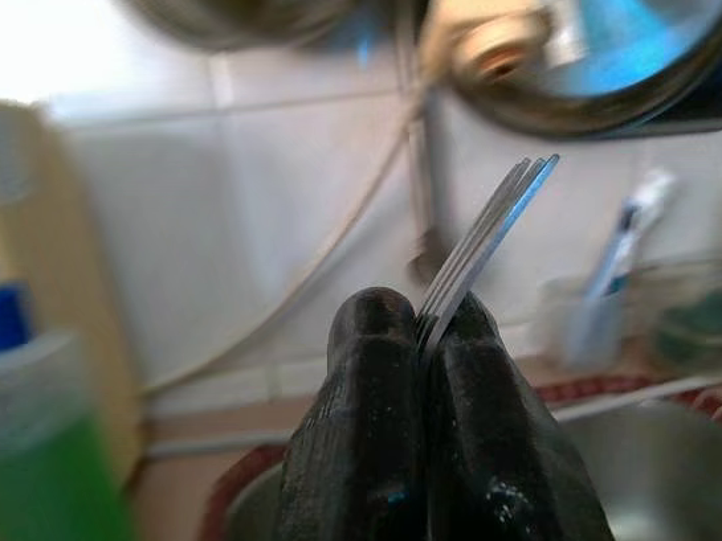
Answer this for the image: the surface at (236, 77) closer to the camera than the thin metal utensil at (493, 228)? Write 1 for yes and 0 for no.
0
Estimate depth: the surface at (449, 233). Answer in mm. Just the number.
504
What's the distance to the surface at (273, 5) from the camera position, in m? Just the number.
0.348
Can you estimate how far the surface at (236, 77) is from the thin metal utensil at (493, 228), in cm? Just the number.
42.7
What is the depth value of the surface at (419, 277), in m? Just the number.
0.505
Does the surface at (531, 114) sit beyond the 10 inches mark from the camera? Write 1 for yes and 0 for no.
1
